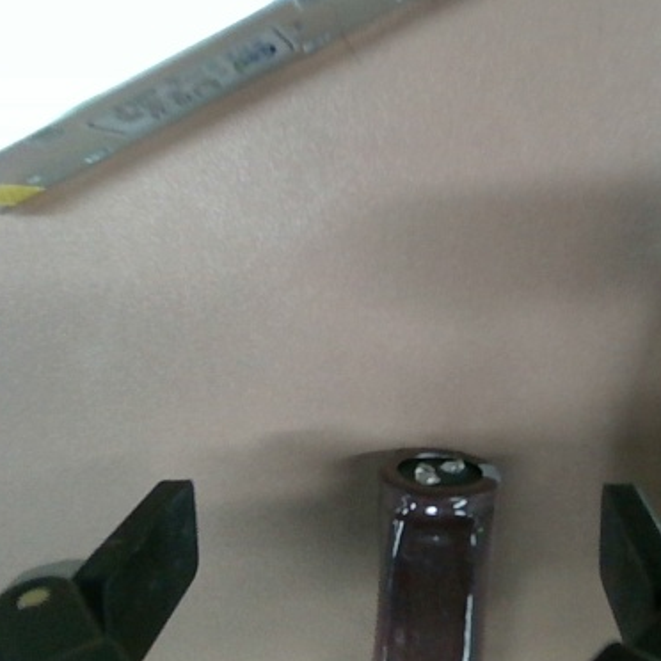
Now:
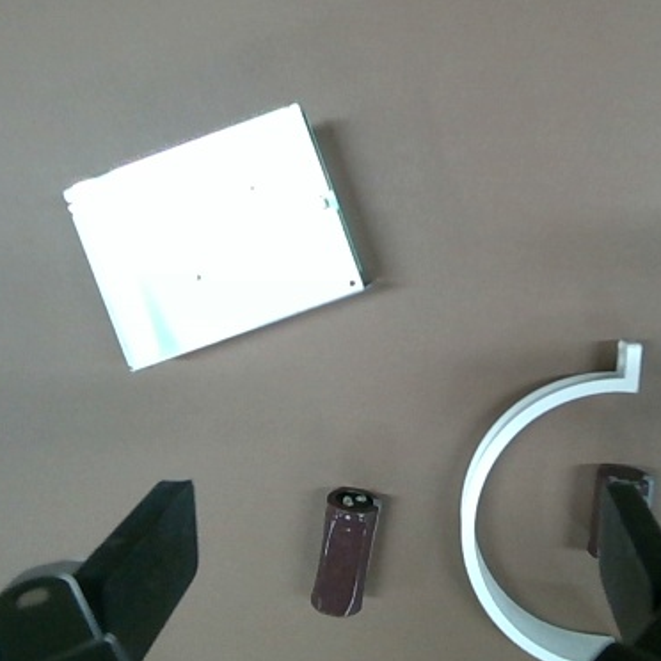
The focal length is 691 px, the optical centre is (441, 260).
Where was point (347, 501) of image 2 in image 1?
[424, 475]
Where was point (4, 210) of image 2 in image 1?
out of view
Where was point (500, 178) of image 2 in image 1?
out of view
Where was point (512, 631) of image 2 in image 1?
out of view
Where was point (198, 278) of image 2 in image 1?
out of view
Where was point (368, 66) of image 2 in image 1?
out of view
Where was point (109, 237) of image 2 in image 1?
out of view
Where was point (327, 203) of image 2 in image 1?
out of view
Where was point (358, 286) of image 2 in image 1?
out of view
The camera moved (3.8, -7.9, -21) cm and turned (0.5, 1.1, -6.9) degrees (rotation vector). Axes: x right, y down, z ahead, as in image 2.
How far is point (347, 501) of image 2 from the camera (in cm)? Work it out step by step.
In image 1: (424, 475)
Lens distortion: small
Without the rotation = (424, 475) rotated by (-0.5, -1.1, 6.9) degrees = (385, 477)
Shift in x = 385 - 347 = 38 px
Pixels from centre = 385 - 441 = -56 px
Depth = (focal length * move right - pixels from centre * move ahead) / shift = (691 * 3.8 - (-56) * (-21)) / 38 = (2625.8 - 1176) / 38 = 1449.8 / 38 = 38.2 cm
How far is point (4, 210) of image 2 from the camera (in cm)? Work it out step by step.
In image 1: out of view, so can't triangulate
Depth ~ 38.8 cm
